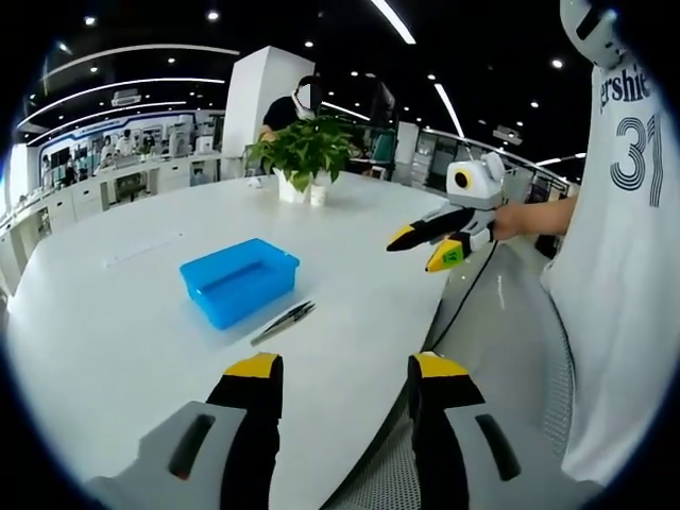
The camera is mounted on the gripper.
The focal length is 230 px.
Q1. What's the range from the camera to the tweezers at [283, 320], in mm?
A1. 300 mm

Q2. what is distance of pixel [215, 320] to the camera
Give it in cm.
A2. 24.9 cm

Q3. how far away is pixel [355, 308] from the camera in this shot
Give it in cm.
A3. 35.4 cm

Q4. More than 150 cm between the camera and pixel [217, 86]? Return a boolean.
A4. true

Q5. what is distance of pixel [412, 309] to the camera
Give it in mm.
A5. 370 mm

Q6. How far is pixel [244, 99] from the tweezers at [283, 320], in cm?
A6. 349.4 cm

